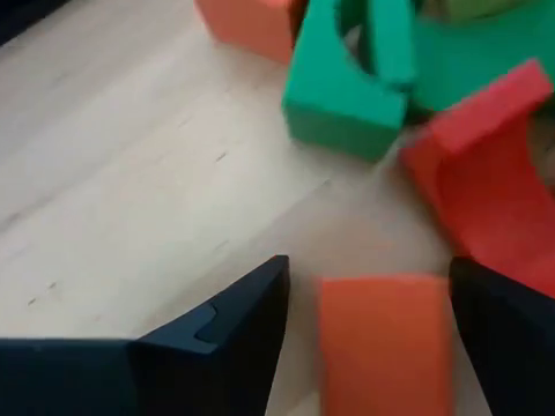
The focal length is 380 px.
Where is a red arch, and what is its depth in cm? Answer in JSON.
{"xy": [519, 197], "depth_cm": 9.9}
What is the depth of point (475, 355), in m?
0.089
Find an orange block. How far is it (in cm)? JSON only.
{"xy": [389, 342], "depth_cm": 8.4}
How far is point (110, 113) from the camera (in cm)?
11.5
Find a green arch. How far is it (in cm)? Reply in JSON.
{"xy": [345, 86], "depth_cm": 8.9}
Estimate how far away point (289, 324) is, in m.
0.110
